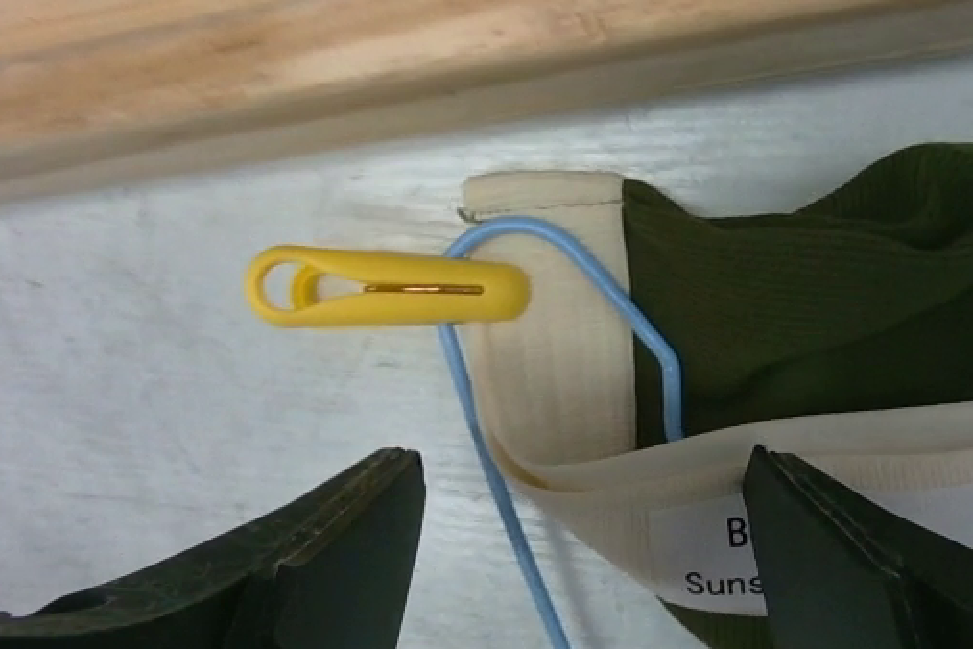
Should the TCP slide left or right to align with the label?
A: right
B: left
A
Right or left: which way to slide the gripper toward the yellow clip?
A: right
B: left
B
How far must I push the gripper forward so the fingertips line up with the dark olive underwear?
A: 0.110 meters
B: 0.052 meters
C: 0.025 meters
C
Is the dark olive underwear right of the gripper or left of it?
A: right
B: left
A
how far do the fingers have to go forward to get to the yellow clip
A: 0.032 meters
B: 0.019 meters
A
